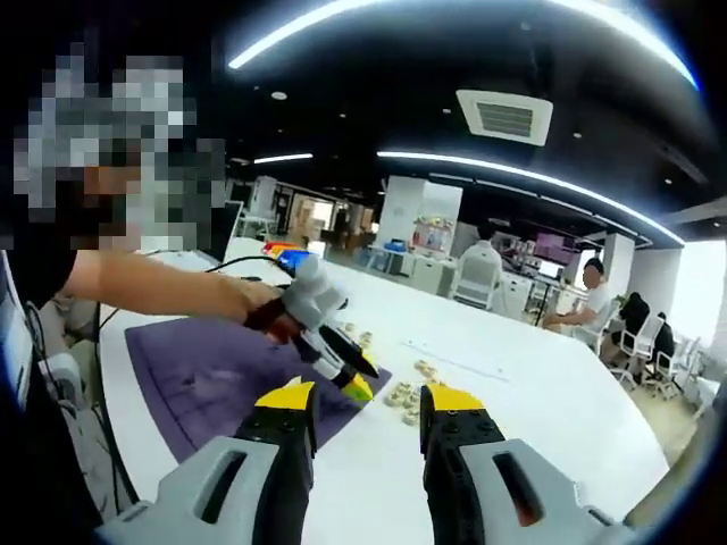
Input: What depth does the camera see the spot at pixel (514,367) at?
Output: 49.1 centimeters
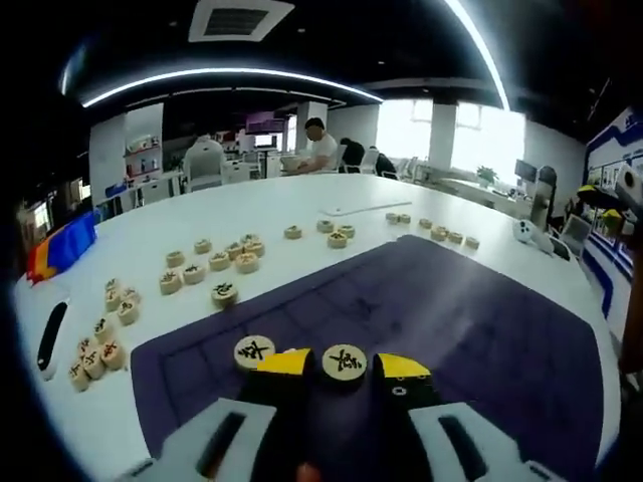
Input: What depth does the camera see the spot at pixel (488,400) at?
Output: 9.0 centimeters
